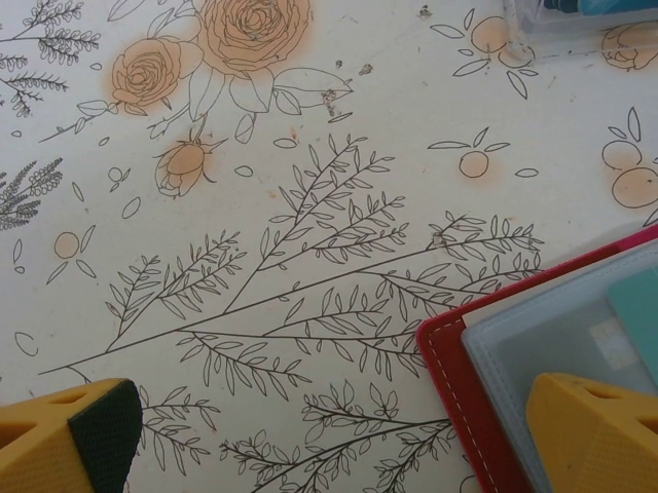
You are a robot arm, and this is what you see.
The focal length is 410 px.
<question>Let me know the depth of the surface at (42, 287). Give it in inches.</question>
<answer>5.3 inches</answer>
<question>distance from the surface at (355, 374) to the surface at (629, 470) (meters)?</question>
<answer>0.063 meters</answer>
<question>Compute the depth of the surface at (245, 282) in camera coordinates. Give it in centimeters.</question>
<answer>12.2 centimeters</answer>
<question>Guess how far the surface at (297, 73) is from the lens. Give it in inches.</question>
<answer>5.2 inches</answer>
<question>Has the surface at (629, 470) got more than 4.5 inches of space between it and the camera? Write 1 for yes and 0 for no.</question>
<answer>0</answer>
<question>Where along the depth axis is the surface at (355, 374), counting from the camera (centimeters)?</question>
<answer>11.3 centimeters</answer>
